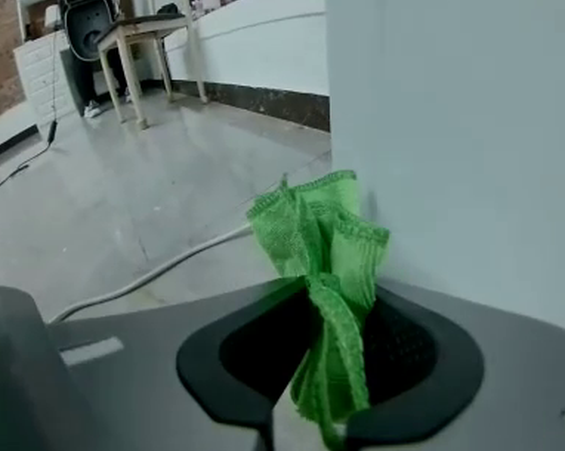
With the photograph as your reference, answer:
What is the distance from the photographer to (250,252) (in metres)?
0.292

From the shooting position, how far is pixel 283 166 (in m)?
0.431

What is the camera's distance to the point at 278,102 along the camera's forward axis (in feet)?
1.948

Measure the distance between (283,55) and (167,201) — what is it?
0.448 meters

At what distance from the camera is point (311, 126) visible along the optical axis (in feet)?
1.792

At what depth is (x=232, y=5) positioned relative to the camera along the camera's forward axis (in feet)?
1.635

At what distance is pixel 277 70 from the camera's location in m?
0.522

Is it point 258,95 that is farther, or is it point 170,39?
point 170,39

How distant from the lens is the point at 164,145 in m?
0.623

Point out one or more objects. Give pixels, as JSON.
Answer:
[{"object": "cloth", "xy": [321, 238]}]

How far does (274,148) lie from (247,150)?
6.6 centimetres

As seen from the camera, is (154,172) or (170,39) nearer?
(154,172)

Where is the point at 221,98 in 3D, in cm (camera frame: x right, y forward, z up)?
(-28.6, 86.0, 52.6)

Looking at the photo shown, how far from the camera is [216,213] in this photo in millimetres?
360

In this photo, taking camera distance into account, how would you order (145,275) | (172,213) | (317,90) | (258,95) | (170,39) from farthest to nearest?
1. (170,39)
2. (258,95)
3. (317,90)
4. (172,213)
5. (145,275)

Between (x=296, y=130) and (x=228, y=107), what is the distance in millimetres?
432

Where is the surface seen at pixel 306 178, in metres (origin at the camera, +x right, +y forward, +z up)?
(0.042, 0.386, 0.083)

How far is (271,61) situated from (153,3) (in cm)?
93.4
